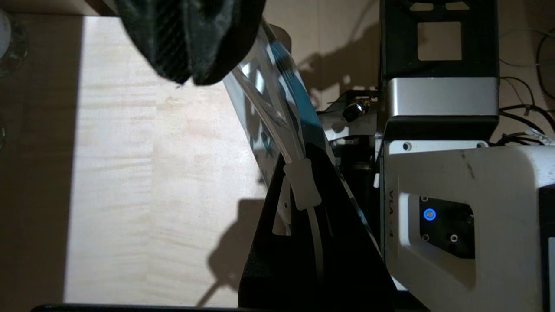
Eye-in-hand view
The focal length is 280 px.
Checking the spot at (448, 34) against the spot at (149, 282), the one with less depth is the spot at (149, 282).
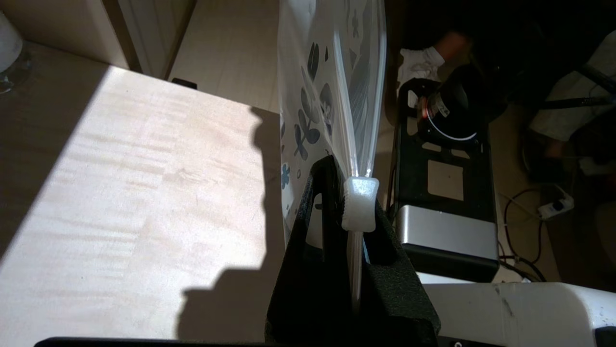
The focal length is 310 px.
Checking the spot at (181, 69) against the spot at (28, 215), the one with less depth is the spot at (28, 215).
